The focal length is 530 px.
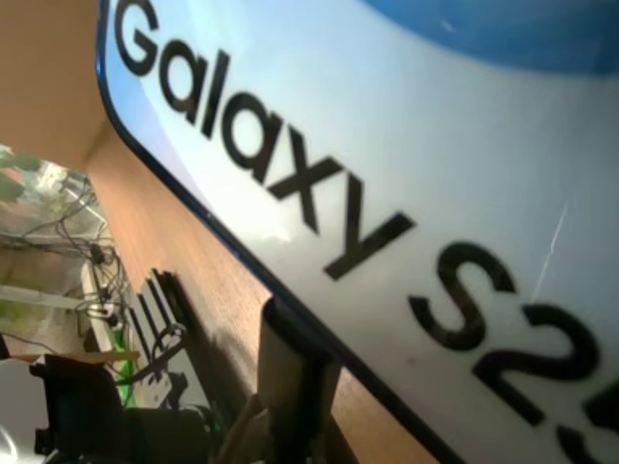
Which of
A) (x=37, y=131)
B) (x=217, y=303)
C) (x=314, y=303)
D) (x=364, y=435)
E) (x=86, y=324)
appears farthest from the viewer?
(x=86, y=324)

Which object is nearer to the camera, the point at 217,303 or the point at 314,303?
the point at 314,303

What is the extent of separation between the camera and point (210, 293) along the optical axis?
19.09 inches

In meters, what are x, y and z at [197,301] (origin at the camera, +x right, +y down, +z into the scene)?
(-0.106, 0.066, 0.496)

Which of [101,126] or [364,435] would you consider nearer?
[364,435]

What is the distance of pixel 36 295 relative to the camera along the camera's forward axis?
2381 millimetres

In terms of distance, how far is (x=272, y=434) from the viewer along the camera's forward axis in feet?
0.253

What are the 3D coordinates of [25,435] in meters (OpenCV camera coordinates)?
(-0.150, 0.107, 0.271)

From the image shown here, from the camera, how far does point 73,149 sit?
78.6 cm

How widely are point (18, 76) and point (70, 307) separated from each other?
2.019 m

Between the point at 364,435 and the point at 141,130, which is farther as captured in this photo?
the point at 364,435

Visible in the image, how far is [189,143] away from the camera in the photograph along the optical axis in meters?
0.053

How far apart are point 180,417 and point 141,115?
0.360 meters

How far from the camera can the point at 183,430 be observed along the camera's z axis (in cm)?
36.9

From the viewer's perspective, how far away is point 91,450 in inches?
11.61

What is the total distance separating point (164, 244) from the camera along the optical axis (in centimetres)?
56.6

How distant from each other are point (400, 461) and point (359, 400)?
4.6 cm

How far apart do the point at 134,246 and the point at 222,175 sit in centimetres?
59.6

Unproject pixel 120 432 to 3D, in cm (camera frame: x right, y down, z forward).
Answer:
(-11.7, 12.4, 32.1)

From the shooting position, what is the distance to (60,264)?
2.465 m

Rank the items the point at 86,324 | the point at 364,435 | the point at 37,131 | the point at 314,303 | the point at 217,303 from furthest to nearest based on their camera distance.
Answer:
the point at 86,324 > the point at 37,131 > the point at 217,303 > the point at 364,435 > the point at 314,303

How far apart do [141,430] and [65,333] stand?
2.322 meters

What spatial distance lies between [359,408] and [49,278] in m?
2.463
